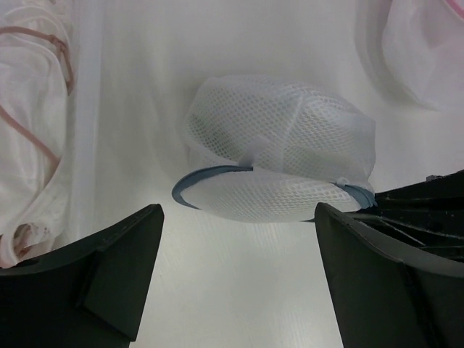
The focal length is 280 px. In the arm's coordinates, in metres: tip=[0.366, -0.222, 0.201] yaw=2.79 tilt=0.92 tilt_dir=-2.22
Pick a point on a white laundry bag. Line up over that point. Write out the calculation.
White laundry bag: pixel (423, 43)
Going straight down, the gripper lands at: (204, 198)
Error right in the picture ≈ 0.308 m
Error up in the picture ≈ 0.189 m
Picture right, in the arm's axes = (cos(yaw), sin(yaw)) = (cos(2.79), sin(2.79)) = (-0.939, 0.344)
Picture up, in the arm's axes = (-sin(yaw), cos(yaw)) = (-0.344, -0.939)
Move = error right × picture right + error up × picture up = 0.308 × (-0.939, 0.344) + 0.189 × (-0.344, -0.939) = (-0.354, -0.072) m
Target = tip + move = (0.366, -0.222) + (-0.354, -0.072) = (0.012, -0.294) m
Distance to move = √((-0.354)² + (-0.072)²) = 0.361 m
Already lined up (within 0.02 m)? 0.361 ≥ 0.02, so no
